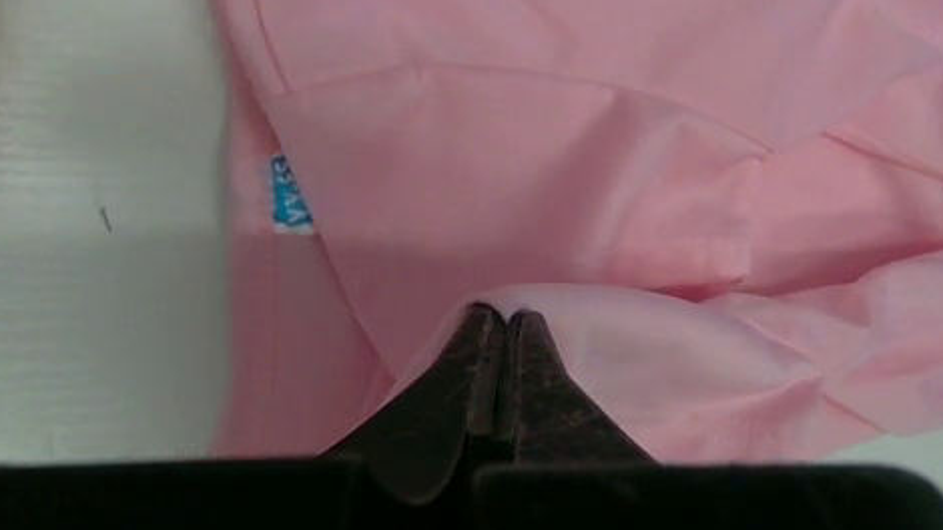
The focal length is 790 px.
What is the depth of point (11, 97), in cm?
18.1
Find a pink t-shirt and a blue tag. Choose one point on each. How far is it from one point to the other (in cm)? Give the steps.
Pink t-shirt: pixel (659, 39), depth ≈ 25.9 cm
Blue tag: pixel (293, 195), depth ≈ 21.4 cm
Difference in the image plane ≈ 11.9 cm
Depth difference = 25.9 - 21.4 = 4.5 cm
Distance = √(difference in the image plane² + depth difference²) = √(11.9² + 4.5²) = 12.7 cm
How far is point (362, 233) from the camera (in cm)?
22.5
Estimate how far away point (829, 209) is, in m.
0.307
